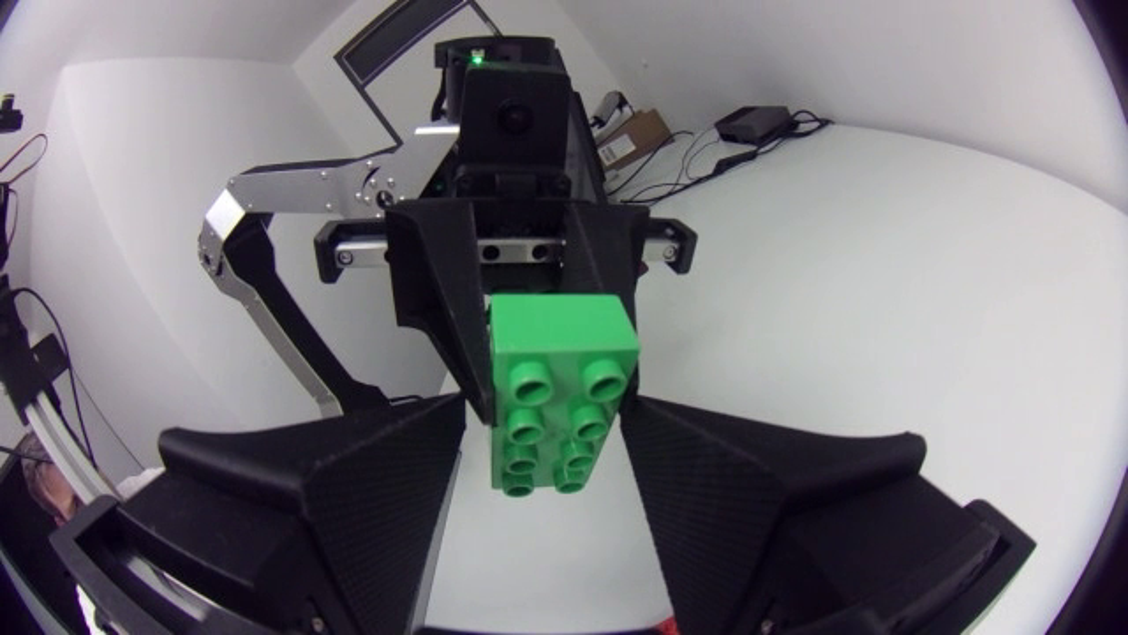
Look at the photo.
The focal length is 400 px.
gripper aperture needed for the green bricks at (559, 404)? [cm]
3 cm
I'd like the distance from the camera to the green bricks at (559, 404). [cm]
9 cm
